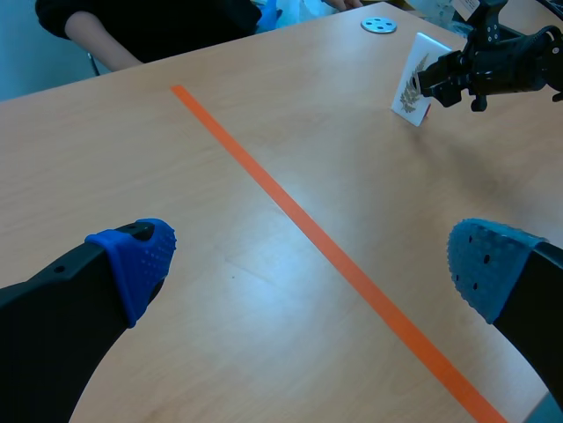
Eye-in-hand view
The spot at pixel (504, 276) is 227 millimetres above the table.
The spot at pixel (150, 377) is 0 millimetres above the table.
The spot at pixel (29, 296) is 241 millimetres above the table.
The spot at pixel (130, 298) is 215 millimetres above the table.
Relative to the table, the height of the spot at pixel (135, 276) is 219 millimetres.
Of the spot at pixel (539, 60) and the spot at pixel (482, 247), the spot at pixel (482, 247) is higher.
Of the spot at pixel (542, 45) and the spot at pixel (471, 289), the spot at pixel (542, 45) is lower.
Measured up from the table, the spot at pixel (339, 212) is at 0 millimetres.
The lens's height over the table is 301 millimetres.
